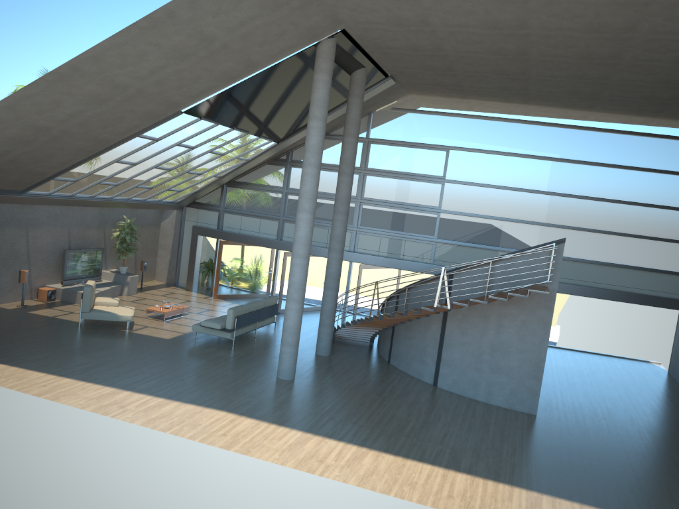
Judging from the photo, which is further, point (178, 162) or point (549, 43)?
point (178, 162)

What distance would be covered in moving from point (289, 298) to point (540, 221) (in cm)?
856

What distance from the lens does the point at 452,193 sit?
17.3m

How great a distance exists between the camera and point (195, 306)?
1807cm

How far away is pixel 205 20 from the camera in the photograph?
933 cm

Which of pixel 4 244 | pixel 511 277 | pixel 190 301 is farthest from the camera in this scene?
pixel 190 301

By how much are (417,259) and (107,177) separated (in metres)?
8.90

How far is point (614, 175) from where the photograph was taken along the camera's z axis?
1654 cm

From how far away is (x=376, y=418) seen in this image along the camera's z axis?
10613mm

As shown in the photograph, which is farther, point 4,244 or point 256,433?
point 4,244

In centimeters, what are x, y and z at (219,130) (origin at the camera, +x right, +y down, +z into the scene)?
(-294, -306, 1446)

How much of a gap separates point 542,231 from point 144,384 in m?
11.6

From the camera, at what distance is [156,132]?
13131mm

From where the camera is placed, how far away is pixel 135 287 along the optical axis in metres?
18.6

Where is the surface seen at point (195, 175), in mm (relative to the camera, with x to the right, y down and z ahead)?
(-4311, -2359, 17657)

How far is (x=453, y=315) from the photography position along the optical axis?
1272cm

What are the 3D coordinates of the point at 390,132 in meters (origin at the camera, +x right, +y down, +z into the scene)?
(1.52, -3.65, 17.62)

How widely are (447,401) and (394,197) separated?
24.2 ft

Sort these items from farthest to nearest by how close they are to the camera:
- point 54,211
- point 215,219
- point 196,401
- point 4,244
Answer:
point 215,219
point 54,211
point 4,244
point 196,401

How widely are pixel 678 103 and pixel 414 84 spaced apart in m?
6.39

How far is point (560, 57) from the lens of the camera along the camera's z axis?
11505mm

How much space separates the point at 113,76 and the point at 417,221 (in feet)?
32.6

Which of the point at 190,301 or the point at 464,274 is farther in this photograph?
the point at 190,301
